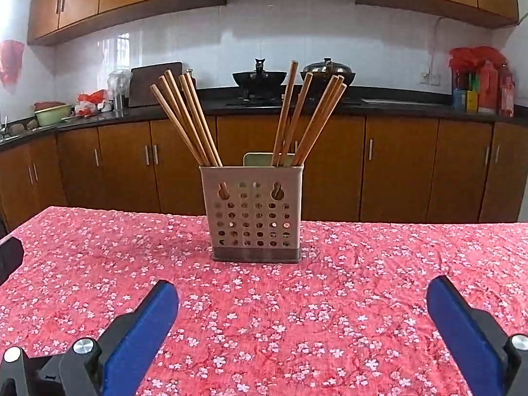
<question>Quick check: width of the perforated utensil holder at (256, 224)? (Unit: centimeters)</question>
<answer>12.6cm</answer>
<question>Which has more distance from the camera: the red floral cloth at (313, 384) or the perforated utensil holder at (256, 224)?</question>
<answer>The perforated utensil holder</answer>
